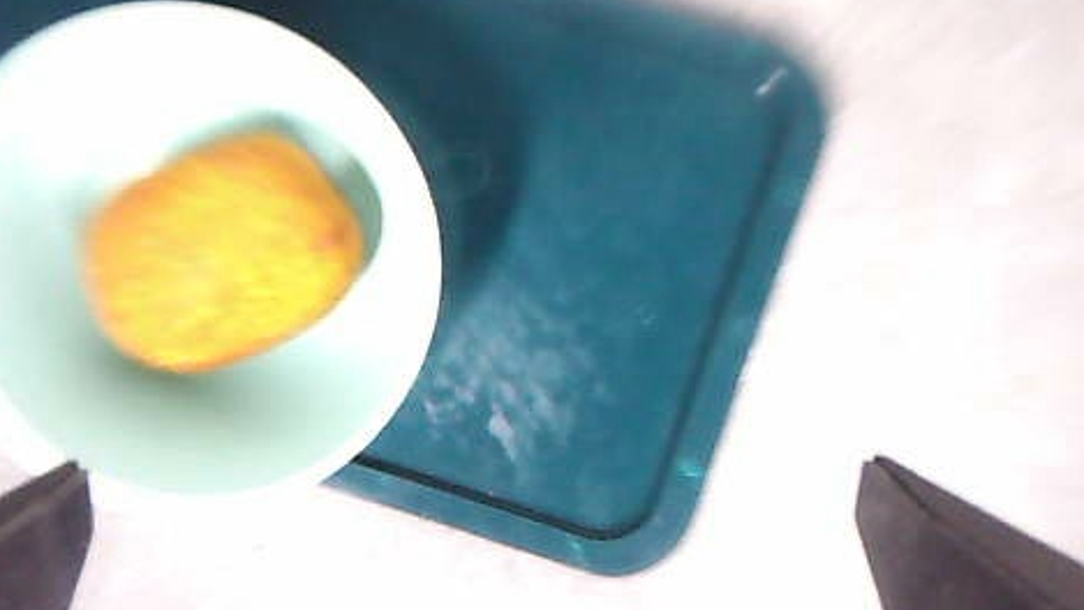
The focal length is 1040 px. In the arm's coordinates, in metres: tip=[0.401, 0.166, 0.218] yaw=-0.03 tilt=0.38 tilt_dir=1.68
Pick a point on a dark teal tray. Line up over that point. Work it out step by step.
Dark teal tray: pixel (618, 146)
Where the gripper would land: (507, 347)
Error right in the picture ≈ 0.030 m
Error up in the picture ≈ 0.057 m
Picture right, in the arm's axes = (cos(yaw), sin(yaw)) = (cos(-0.03), sin(-0.03)) = (1.000, -0.030)
Picture up, in the arm's axes = (-sin(yaw), cos(yaw)) = (0.030, 1.000)
Move = error right × picture right + error up × picture up = 0.030 × (1.000, -0.030) + 0.057 × (0.030, 1.000) = (0.032, 0.056) m
Goal = tip + move = (0.401, 0.166) + (0.032, 0.056) = (0.433, 0.222) m
Distance to move = √(0.032² + 0.056²) = 0.064 m
Lined up already (within 0.02 m)? 0.064 ≥ 0.02, so no
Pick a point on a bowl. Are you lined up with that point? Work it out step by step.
Bowl: pixel (128, 84)
Where the gripper would land: (507, 347)
Error right in the picture ≈ -0.093 m
Error up in the picture ≈ 0.068 m
Picture right, in the arm's axes = (cos(yaw), sin(yaw)) = (cos(-0.03), sin(-0.03)) = (1.000, -0.030)
Picture up, in the arm's axes = (-sin(yaw), cos(yaw)) = (0.030, 1.000)
Move = error right × picture right + error up × picture up = -0.093 × (1.000, -0.030) + 0.068 × (0.030, 1.000) = (-0.091, 0.071) m
Goal = tip + move = (0.401, 0.166) + (-0.091, 0.071) = (0.310, 0.237) m
Distance to move = √((-0.091)² + 0.071²) = 0.115 m
Lined up (within 0.02 m)? 0.115 ≥ 0.02, so no
